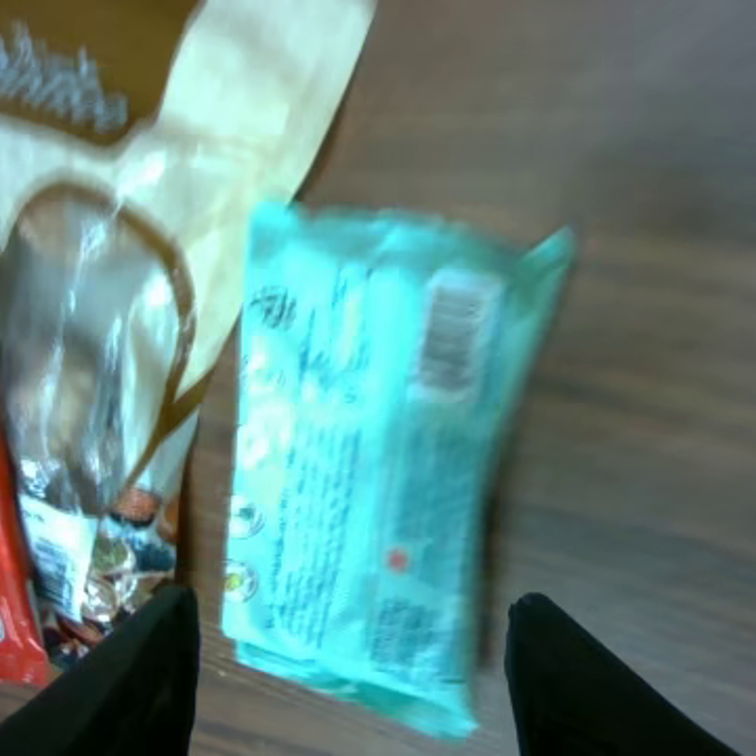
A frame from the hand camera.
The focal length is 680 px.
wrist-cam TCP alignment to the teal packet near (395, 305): right by 0.3in; up by 0.7in
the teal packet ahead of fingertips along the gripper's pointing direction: 3.3in
